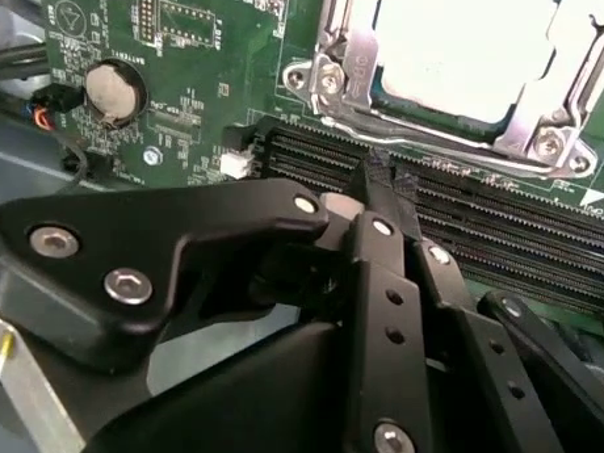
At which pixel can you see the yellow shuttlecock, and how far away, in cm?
I don't see the yellow shuttlecock anywhere in the frame.
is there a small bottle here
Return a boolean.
False
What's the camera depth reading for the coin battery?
Around 19.1 cm.
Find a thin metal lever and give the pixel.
column 327, row 7
